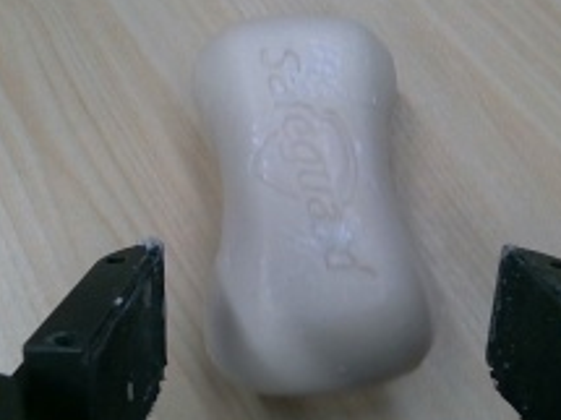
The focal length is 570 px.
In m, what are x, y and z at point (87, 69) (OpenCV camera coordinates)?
(-0.056, -0.041, 0.167)

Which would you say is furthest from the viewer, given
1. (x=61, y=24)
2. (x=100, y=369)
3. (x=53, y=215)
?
(x=61, y=24)

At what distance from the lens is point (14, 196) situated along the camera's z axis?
152 mm

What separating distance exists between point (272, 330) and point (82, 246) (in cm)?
6.2

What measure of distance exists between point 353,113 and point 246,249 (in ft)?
0.13

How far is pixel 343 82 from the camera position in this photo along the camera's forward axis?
5.22 inches

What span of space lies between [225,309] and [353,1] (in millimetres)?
111

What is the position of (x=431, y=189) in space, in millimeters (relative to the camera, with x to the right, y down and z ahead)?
(42, -6, 157)

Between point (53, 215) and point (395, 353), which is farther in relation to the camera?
point (53, 215)

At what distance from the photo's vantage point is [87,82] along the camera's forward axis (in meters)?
0.17

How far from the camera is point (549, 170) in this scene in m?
0.16

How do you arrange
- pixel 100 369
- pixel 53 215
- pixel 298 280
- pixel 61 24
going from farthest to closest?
1. pixel 61 24
2. pixel 53 215
3. pixel 298 280
4. pixel 100 369

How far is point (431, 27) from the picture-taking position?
177mm

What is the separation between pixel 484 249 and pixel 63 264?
4.36 inches

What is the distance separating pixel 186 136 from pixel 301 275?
2.50 inches

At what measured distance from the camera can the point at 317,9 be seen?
17.8 centimetres

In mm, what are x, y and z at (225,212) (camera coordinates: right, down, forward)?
(-12, 1, 128)

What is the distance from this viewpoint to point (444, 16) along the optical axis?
0.18 metres

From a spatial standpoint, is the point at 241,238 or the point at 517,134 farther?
the point at 517,134

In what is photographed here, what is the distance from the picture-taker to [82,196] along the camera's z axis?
6.01 inches

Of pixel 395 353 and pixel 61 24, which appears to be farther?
pixel 61 24

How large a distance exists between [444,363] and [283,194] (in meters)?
0.06

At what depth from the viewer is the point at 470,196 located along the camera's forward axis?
15.7cm
